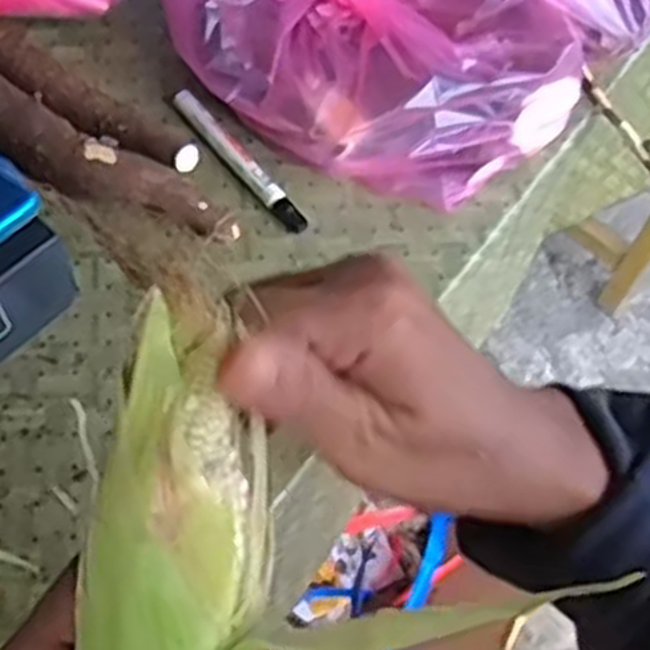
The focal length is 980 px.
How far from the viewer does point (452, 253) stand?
0.698m

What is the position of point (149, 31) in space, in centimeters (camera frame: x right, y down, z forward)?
(-13.7, -22.9, 74.7)

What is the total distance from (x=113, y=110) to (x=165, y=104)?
0.056 meters

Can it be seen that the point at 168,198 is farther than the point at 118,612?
Yes

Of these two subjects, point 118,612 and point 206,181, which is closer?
point 118,612

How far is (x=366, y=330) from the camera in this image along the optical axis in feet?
0.884

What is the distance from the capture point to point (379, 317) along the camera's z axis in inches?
10.69

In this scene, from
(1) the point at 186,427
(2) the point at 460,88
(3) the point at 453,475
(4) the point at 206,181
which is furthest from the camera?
(4) the point at 206,181

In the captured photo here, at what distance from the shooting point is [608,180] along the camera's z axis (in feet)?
3.609

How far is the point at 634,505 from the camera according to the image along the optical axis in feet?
0.970

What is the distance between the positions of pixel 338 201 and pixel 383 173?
1.53 inches

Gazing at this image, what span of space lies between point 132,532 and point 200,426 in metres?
0.031

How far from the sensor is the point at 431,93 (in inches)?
25.22

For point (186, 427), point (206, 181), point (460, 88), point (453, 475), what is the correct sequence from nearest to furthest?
point (186, 427) < point (453, 475) < point (460, 88) < point (206, 181)

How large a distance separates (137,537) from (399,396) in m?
0.078

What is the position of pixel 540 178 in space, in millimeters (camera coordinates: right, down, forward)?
(165, -113, 748)

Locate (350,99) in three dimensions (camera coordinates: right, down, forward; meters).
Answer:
(0.018, -0.157, 0.669)

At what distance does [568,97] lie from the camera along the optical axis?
2.435 ft

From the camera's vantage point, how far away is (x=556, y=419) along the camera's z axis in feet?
1.008

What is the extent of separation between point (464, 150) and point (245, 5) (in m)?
0.187

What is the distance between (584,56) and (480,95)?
4.00 inches

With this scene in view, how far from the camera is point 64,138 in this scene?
0.650 m

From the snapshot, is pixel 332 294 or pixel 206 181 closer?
pixel 332 294
